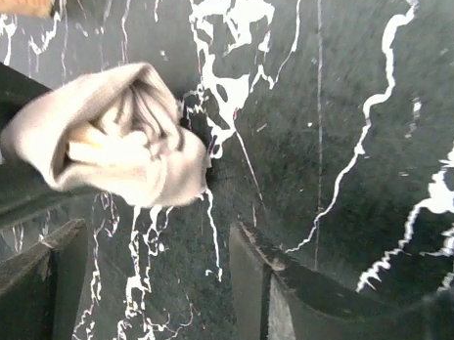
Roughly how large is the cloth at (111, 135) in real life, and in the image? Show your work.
Real span ≈ 8.5 cm
Edges: (1, 135), (195, 135)
Span in pixels = 195 - 1 = 194 px
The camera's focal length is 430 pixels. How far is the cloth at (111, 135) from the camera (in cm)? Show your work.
Depth = focal length × real span / span in pixels = 430 × 8.5 / 194 = 18.8 cm
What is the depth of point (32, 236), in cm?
36.8
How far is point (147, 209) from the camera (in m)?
0.240
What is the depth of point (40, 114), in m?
0.173
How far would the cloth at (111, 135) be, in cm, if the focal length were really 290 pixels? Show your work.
Depth = focal length × real span / span in pixels = 290 × 8.5 / 194 = 12.7 cm
